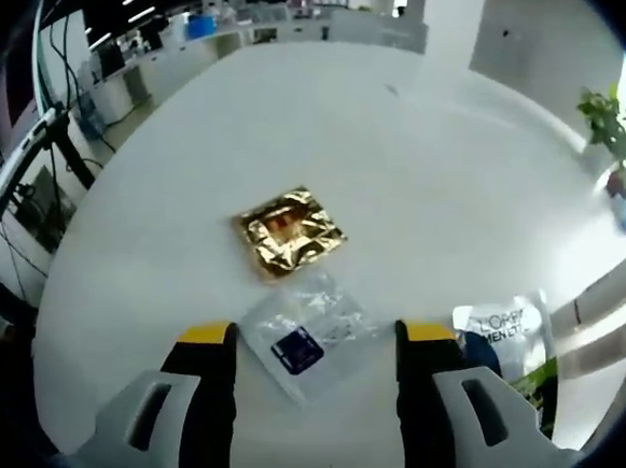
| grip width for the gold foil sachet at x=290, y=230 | 0.061 metres |
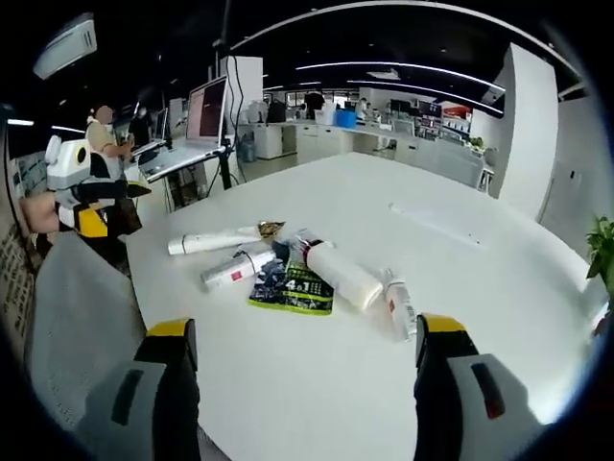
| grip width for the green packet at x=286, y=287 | 0.115 metres |
